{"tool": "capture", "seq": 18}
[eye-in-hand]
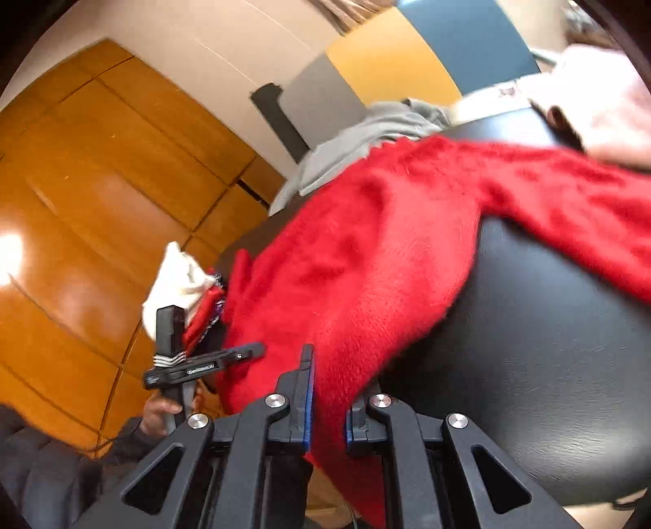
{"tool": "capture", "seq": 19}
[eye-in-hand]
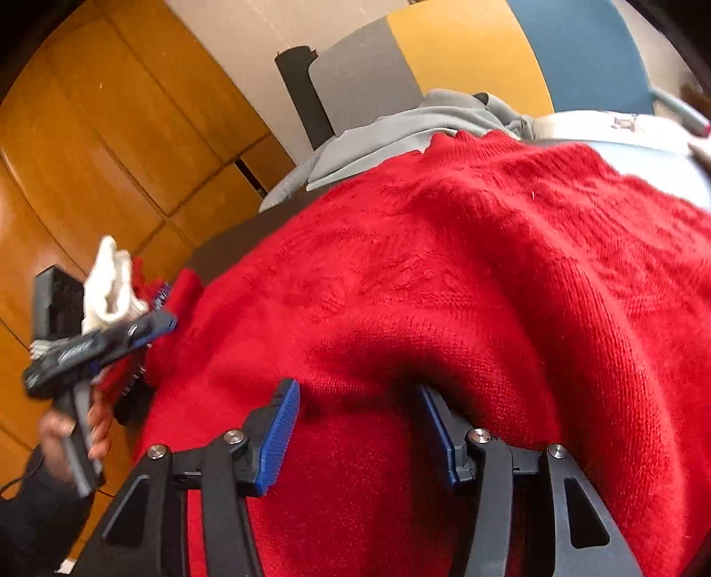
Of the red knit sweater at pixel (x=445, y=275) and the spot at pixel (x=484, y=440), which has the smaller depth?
the spot at pixel (x=484, y=440)
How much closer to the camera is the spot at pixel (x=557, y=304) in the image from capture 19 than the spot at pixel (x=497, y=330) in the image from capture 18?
7.3 cm
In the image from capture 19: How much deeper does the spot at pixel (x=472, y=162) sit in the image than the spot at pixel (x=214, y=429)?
about 3.5 cm
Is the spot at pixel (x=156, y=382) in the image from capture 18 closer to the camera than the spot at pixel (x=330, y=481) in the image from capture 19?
no
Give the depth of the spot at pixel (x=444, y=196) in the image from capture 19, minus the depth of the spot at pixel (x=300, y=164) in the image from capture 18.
-92.8 cm
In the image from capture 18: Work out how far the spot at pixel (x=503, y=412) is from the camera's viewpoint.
about 12.1 cm
